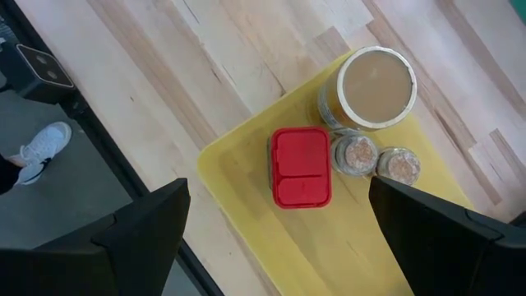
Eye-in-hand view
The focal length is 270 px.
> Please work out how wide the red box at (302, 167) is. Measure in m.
0.049 meters
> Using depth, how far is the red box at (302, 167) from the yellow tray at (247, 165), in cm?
9.4 centimeters
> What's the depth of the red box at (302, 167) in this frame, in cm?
21.5 centimeters
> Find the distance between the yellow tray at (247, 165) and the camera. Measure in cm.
29.6 centimeters
